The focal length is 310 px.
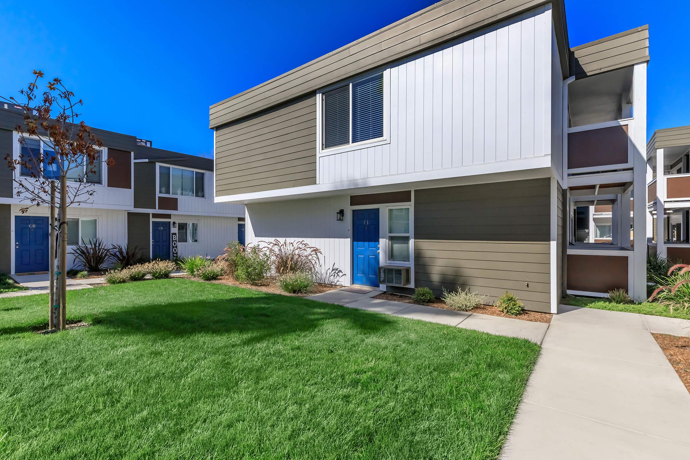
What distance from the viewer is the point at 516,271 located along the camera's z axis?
5.86 metres

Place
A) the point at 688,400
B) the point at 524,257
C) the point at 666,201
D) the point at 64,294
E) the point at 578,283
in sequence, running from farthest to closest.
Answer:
1. the point at 666,201
2. the point at 578,283
3. the point at 524,257
4. the point at 64,294
5. the point at 688,400

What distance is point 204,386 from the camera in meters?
2.78

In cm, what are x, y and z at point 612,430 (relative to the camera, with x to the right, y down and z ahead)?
(203, 153, 234)

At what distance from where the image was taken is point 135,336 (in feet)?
13.4

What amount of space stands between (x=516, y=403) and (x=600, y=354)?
203 cm

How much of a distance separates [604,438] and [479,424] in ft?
2.90

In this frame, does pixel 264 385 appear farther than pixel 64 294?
No

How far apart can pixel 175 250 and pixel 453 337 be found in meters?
14.3

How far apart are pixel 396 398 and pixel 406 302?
4130 millimetres

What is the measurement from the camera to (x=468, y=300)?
19.5 ft

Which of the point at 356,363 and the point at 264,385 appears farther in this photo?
the point at 356,363

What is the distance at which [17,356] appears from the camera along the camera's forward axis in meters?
3.39

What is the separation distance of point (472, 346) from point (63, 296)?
566cm

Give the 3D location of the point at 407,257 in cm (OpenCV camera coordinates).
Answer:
(150, 66, 737)

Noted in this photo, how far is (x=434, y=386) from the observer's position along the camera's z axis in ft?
9.34

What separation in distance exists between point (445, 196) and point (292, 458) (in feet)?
18.9

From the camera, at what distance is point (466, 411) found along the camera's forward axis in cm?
246

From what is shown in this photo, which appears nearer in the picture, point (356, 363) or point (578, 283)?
point (356, 363)

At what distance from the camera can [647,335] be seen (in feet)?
14.6

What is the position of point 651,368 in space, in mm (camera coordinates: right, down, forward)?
(3378, 1522, 3395)

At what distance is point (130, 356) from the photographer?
134 inches

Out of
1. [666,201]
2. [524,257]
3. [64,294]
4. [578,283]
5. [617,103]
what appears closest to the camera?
[64,294]
